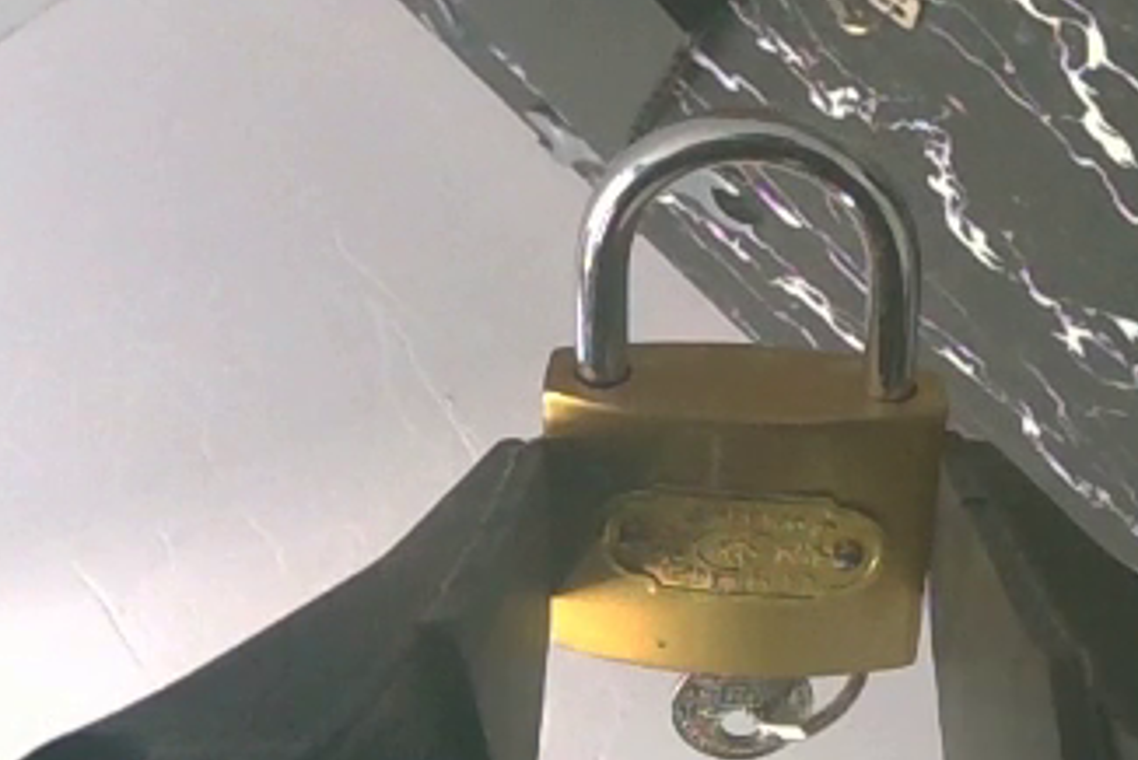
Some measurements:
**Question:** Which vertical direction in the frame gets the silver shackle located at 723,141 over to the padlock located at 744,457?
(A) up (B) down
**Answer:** (B)

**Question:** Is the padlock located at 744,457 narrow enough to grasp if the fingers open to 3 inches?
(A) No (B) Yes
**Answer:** (B)

